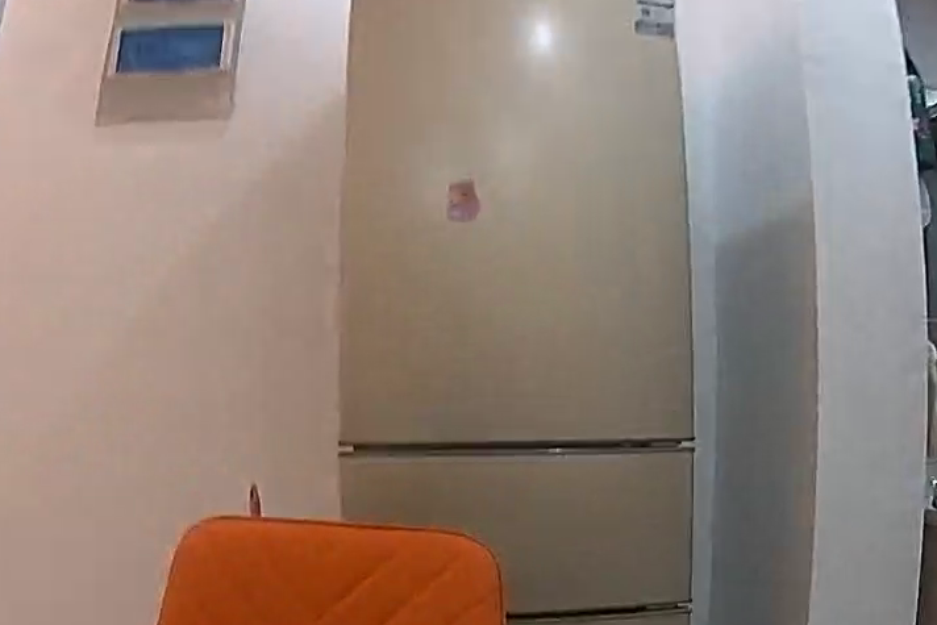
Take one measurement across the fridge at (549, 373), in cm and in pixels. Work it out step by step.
True size ≈ 51.0 cm
Opposite edges: (341, 373), (691, 373)
Apparent size = 691 − 341 = 350 px
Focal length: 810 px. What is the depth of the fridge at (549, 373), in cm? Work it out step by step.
Distance = focal length × true size / apparent size = 810 × 51.0 / 350 = 118.0 cm
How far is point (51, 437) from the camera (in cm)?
153.3
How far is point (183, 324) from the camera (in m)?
1.568
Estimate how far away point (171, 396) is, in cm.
157.0
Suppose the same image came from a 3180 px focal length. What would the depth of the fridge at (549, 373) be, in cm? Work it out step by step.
Distance = focal length × true size / apparent size = 3180 × 51.0 / 350 = 463.4 cm
